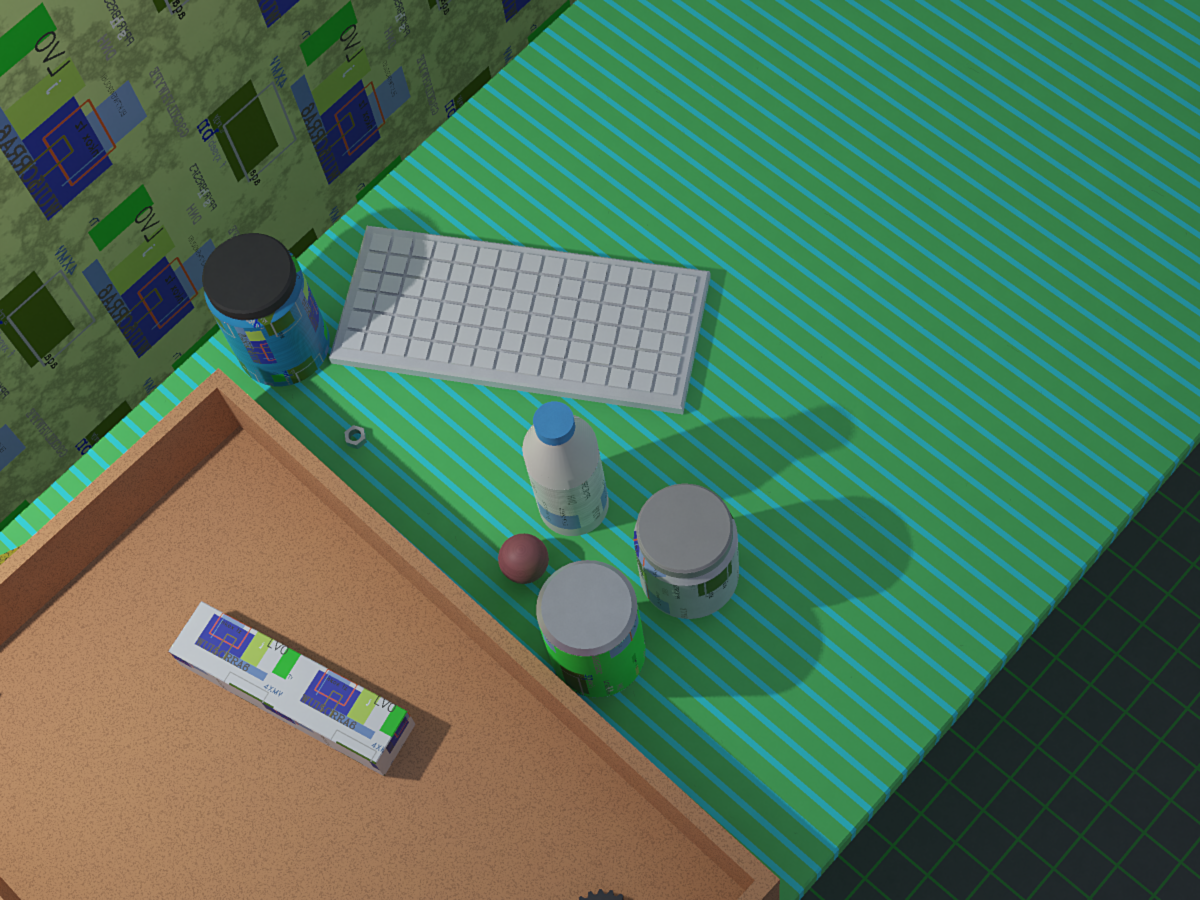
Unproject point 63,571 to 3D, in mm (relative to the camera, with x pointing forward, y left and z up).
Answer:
(1533, 429, -97)

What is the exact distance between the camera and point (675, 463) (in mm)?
1555

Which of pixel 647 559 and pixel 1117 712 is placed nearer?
pixel 647 559

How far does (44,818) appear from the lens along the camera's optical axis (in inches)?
57.88

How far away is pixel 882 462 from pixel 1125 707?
26.20 inches

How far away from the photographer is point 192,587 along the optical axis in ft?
5.050

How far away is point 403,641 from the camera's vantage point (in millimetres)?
1506

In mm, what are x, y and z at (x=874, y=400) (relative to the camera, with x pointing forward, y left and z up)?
(1564, -224, 40)

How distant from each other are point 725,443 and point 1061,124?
417mm

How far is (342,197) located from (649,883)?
3.726 feet

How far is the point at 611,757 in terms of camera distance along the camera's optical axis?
55.62 inches

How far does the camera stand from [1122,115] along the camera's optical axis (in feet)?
5.433

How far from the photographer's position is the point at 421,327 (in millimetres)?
1607

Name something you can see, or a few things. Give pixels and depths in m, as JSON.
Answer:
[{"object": "nut", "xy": [355, 431], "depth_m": 1.586}, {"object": "bottle", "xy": [565, 470], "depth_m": 1.429}]

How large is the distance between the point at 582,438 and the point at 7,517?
1005 mm

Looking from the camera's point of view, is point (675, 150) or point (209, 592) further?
point (675, 150)

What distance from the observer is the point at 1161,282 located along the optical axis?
1587mm

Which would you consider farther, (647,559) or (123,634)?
(123,634)
